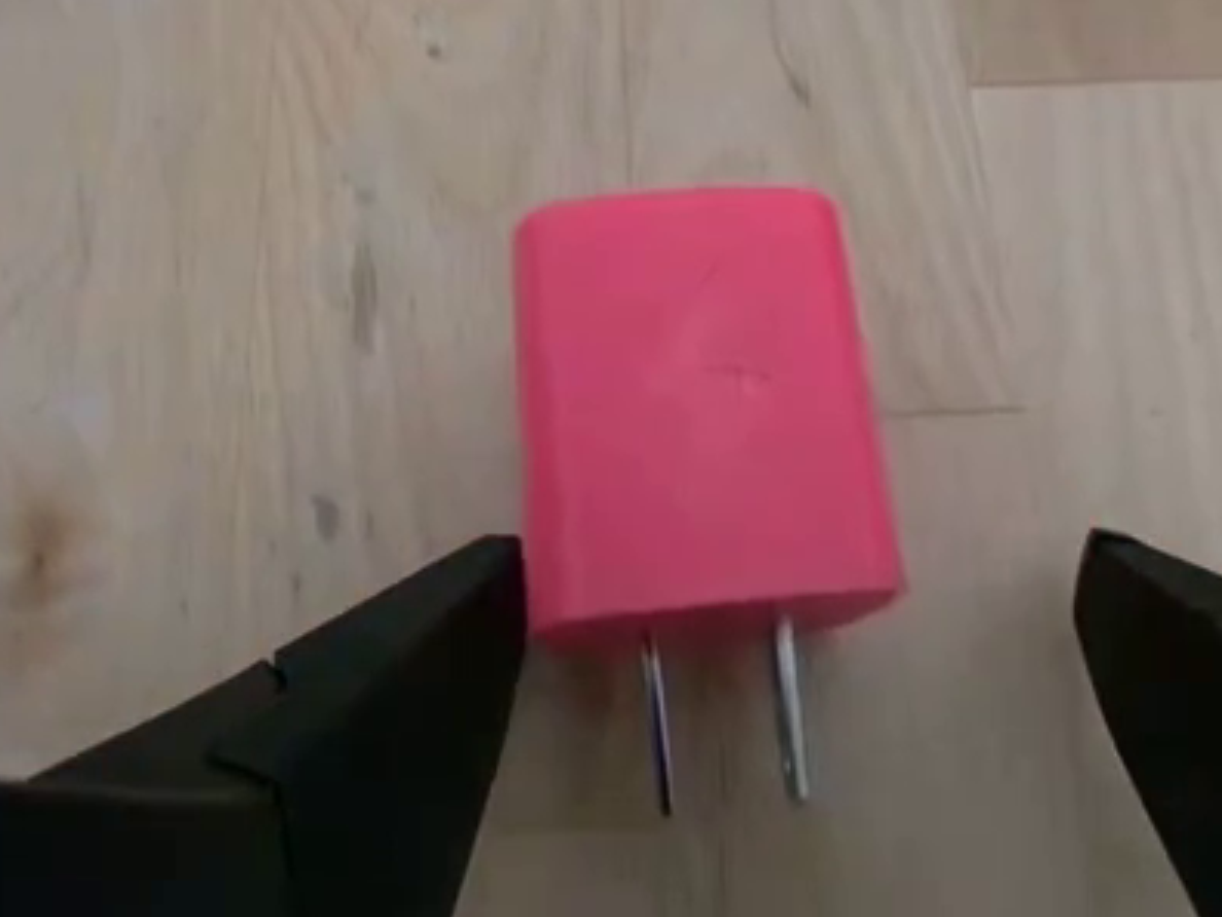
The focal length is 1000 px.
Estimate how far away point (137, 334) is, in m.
0.120
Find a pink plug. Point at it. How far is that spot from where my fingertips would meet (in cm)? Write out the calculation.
Where the fingertips would meet: at (795, 572), depth ≈ 10.9 cm
Pink plug: at (702, 415), depth ≈ 8.8 cm
Forward = object depth − fingertip depth = 8.8 − 10.9 = -2.1 cm
Right of the fingertips ≈ -1.0 cm
Down from the fingertips ≈ -1.7 cm
Distance = √(forward² + right² + down²) = √((-2.1)² + (-1.0)² + (-1.7)²) = 2.9 cm
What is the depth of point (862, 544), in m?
0.085
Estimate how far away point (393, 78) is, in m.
0.133
